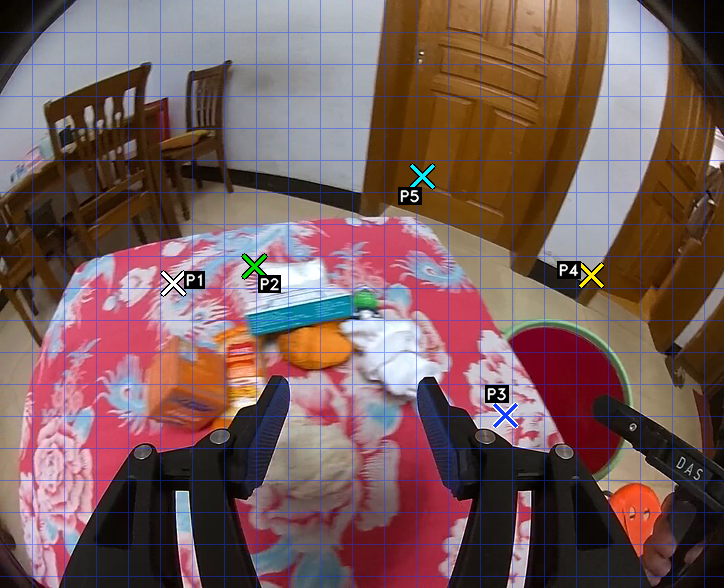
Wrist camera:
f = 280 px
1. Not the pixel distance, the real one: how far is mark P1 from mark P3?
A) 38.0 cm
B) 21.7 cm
A
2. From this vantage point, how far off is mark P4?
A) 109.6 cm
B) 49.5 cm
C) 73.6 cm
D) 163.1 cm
A
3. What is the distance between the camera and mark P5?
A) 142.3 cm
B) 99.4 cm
A
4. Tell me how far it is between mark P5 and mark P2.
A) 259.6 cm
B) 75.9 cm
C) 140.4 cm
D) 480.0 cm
C
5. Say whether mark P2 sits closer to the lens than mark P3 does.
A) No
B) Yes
A
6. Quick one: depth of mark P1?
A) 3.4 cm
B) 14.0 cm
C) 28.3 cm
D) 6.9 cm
C
